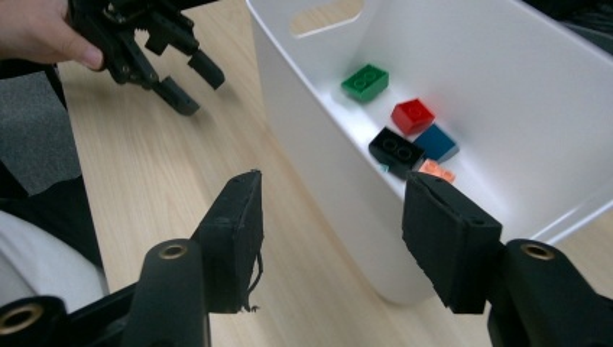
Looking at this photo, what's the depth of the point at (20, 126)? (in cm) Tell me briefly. The point at (20, 126) has a depth from the camera of 113 cm.
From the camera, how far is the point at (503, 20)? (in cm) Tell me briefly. The range from the camera to the point at (503, 20) is 25 cm.
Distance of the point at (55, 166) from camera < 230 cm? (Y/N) Y.
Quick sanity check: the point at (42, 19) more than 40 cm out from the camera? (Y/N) N.
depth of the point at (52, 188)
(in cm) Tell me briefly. Relative to the camera, the point at (52, 188) sits at a depth of 39 cm.
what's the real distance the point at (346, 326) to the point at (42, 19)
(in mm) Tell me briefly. The distance of the point at (346, 326) from the point at (42, 19) is about 350 mm.
